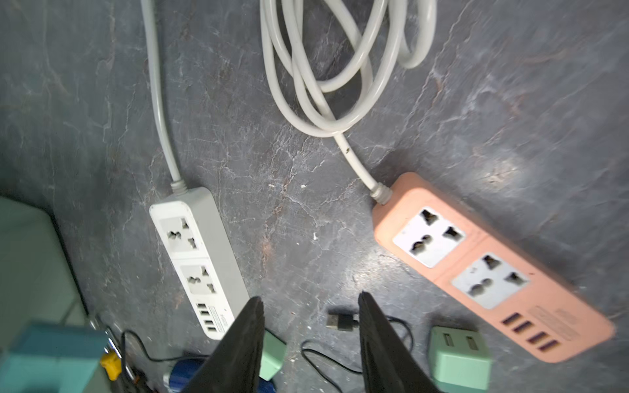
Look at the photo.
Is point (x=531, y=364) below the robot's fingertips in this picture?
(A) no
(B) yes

B

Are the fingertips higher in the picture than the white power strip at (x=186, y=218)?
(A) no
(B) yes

A

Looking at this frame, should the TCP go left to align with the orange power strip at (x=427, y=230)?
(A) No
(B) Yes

A

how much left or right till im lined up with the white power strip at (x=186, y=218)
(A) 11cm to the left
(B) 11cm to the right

A

